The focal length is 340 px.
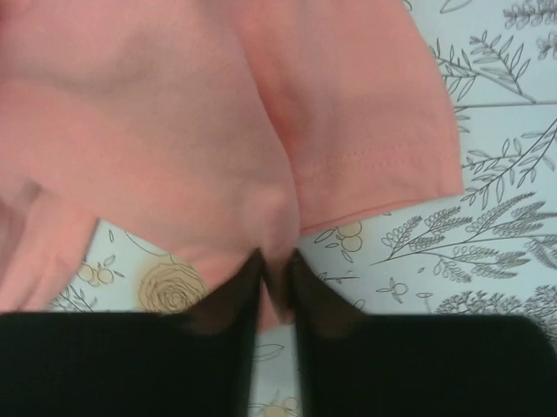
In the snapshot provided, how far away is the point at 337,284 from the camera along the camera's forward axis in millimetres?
153

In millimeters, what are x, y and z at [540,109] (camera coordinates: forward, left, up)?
(127, -98, 39)

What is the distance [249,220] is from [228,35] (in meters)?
0.069

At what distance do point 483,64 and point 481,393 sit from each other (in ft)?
0.436

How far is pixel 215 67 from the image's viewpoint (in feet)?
0.400

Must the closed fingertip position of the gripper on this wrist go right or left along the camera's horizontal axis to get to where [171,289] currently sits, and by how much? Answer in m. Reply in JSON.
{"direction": "left", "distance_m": 0.050}

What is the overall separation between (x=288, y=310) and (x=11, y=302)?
0.136 m

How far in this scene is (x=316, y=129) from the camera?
13.2 centimetres

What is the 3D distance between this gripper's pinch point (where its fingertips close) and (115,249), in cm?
7.7

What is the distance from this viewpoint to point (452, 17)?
123mm

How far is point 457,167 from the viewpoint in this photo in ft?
0.433

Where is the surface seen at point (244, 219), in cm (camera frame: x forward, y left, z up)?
(13.9, 1.4, -0.3)

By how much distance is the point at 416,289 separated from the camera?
149 mm

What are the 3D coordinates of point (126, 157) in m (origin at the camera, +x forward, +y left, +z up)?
(0.137, 0.061, 0.022)

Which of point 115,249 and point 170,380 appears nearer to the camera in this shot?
point 170,380

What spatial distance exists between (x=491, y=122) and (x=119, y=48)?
14.3 centimetres

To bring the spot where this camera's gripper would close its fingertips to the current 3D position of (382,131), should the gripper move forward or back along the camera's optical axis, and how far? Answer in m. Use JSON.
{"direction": "back", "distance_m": 0.019}

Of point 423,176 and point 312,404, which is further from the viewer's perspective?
point 423,176

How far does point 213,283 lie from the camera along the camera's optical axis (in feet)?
0.520

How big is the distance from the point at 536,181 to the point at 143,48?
15.9 cm

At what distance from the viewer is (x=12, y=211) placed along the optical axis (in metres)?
0.154

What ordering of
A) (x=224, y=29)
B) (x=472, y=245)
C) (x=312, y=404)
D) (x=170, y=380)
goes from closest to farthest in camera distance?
(x=170, y=380)
(x=312, y=404)
(x=224, y=29)
(x=472, y=245)

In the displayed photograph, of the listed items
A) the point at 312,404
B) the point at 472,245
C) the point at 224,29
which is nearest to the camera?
the point at 312,404

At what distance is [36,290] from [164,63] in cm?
12.6

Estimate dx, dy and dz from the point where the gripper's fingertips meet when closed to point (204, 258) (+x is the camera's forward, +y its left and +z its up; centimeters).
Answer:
(0.4, 3.2, -0.2)

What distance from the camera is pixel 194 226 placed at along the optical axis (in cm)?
14.2

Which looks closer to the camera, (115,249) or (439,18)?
(439,18)
